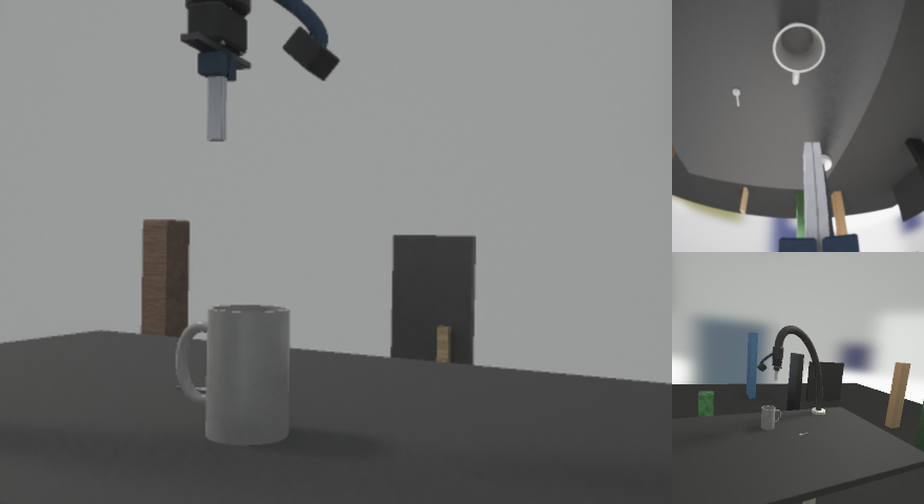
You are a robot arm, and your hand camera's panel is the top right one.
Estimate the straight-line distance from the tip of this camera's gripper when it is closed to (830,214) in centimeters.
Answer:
34.0

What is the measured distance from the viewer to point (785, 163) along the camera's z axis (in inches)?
20.47

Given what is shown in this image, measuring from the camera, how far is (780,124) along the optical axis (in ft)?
1.31

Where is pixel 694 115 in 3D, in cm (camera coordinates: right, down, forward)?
(-31.0, -3.2, 36.6)

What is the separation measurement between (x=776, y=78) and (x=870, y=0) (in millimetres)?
268

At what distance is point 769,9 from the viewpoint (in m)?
0.21

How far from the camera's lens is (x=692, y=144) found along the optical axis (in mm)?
451

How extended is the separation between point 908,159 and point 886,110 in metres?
1.40

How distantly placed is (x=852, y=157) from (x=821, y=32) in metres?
1.79

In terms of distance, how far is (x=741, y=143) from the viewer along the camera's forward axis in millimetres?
448

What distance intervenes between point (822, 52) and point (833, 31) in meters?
0.12

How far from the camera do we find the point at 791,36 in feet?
0.82

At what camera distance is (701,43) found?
0.789ft

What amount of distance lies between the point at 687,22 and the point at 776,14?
0.654 feet

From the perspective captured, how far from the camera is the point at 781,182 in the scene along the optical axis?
24.30 inches

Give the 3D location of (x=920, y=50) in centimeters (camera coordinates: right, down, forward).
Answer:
(109.9, -67.9, 88.3)

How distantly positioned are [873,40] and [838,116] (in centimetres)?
21.4

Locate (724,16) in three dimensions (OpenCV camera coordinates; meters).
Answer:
(-0.145, -0.217, 0.211)

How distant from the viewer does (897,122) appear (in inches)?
56.79
